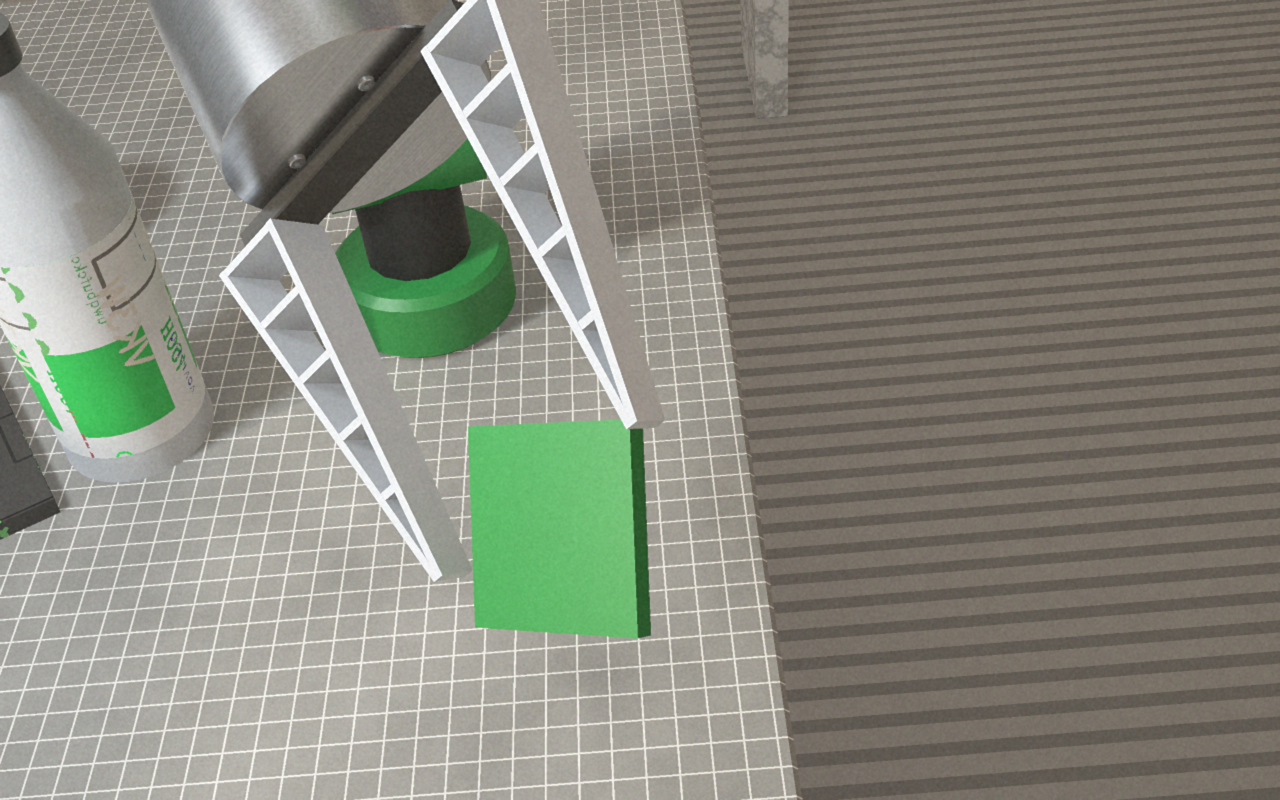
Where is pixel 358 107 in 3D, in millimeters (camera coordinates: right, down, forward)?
(-79, -82, 387)

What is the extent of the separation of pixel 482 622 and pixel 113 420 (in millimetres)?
275

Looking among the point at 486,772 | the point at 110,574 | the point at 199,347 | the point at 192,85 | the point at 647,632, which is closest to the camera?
the point at 647,632

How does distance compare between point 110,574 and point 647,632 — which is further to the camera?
point 110,574

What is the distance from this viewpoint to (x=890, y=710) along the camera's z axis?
1.422m

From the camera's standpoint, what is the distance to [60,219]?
1.676ft

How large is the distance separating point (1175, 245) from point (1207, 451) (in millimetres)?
406

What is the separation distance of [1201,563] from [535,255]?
1.364 metres

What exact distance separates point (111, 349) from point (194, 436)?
66 millimetres

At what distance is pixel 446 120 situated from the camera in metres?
0.416

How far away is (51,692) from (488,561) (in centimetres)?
24.5

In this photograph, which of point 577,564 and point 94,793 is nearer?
point 577,564

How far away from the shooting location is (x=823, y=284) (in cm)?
193.0

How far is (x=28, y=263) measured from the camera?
51.7 cm

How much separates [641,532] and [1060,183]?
186.7 cm

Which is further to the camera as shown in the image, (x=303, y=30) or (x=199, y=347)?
(x=199, y=347)

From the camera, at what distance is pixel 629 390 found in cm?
33.7

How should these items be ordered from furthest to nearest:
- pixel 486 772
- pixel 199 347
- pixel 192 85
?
pixel 199 347 > pixel 486 772 > pixel 192 85

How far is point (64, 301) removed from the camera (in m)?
0.531

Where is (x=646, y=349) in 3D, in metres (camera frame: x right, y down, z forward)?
(0.003, -0.023, 0.638)

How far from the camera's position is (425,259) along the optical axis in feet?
2.045

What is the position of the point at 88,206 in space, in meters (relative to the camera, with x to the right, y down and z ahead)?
(-0.206, -0.072, 0.517)

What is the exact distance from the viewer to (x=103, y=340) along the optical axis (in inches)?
21.61
